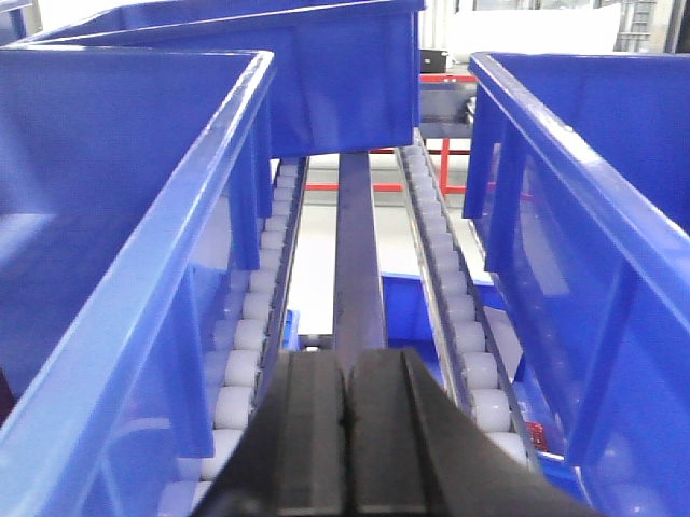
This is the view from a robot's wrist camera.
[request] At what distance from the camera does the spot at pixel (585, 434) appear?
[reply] 279 mm.
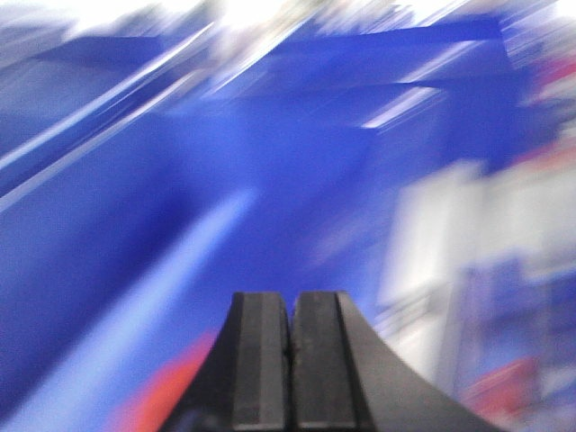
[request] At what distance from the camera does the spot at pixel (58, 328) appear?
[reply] 445 mm.
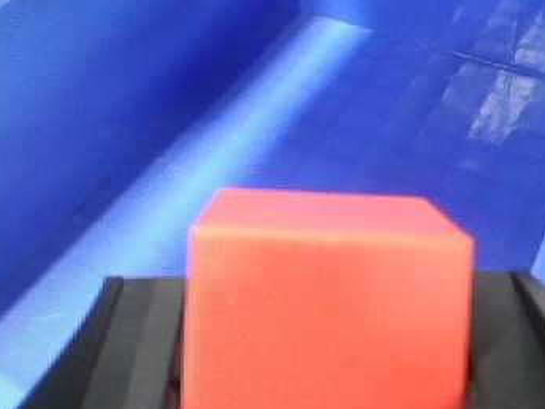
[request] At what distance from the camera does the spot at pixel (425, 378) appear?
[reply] 98 mm.
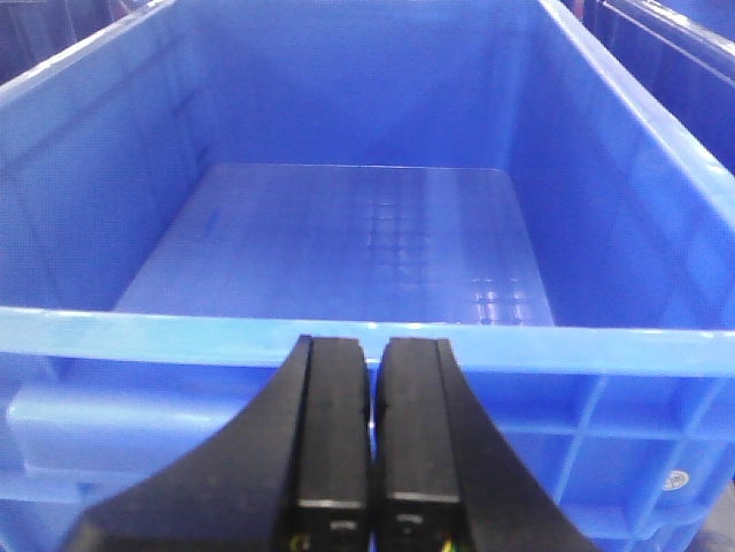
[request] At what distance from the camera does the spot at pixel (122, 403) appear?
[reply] 146 mm.
